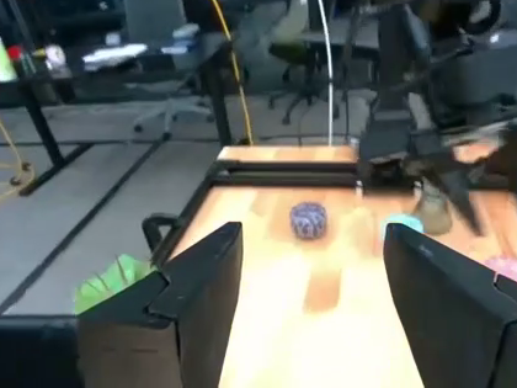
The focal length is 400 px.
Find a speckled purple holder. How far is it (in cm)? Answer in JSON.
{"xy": [308, 218], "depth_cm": 67.4}
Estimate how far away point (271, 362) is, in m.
0.496
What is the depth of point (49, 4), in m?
3.562
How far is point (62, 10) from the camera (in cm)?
359.2
